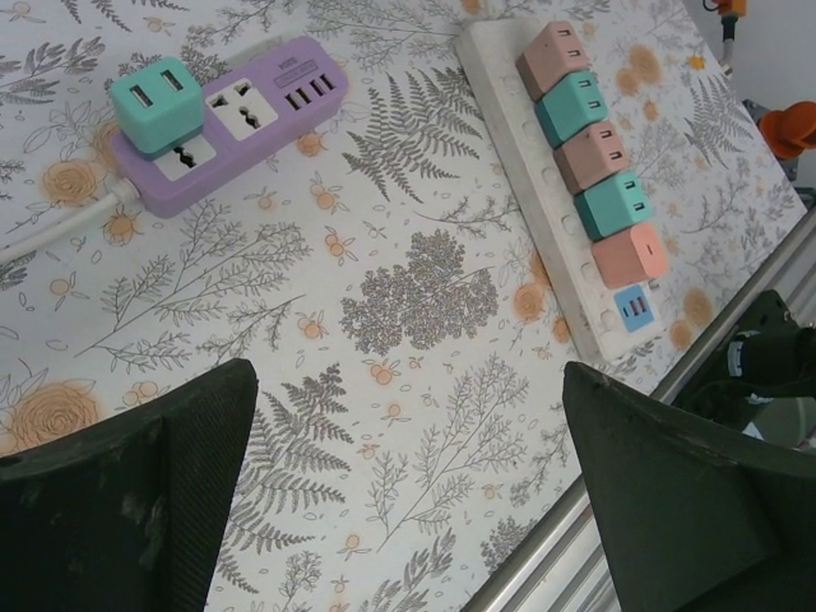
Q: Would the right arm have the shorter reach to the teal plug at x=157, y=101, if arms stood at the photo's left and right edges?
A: No.
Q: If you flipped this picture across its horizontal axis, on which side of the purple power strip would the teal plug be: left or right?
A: Left.
